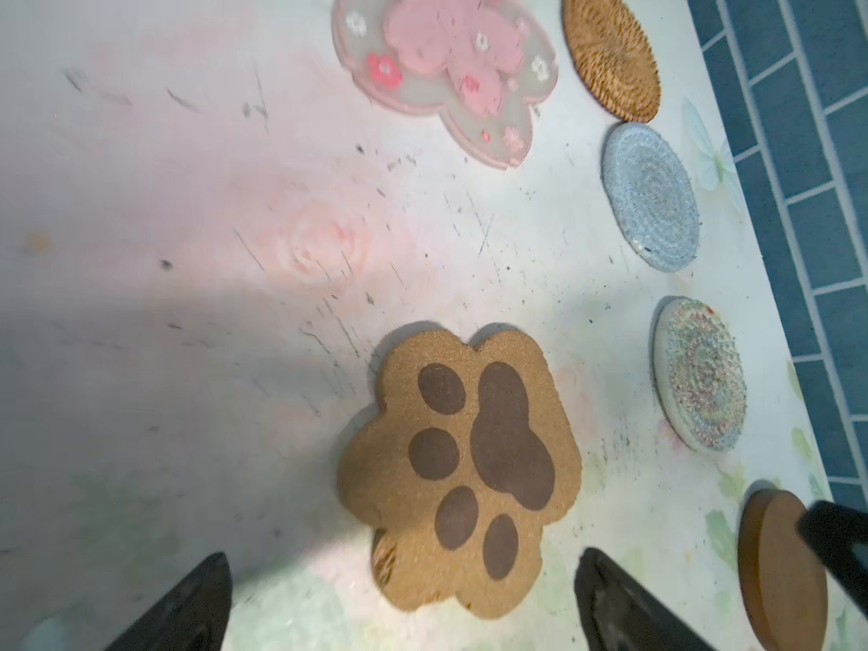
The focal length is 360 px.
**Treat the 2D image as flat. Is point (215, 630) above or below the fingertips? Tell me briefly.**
Point (215, 630) appears below the fingertips in the 2D image.

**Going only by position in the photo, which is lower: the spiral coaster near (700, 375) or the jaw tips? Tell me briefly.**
The jaw tips are lower in the photo.

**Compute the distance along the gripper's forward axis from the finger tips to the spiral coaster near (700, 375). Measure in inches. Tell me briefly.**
6.1 inches along the approach axis.

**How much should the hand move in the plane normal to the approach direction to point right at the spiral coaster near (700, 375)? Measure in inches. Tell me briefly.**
You'd move 8.1 inches to the right and 1.7 inches down.

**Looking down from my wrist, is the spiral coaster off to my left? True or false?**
False.

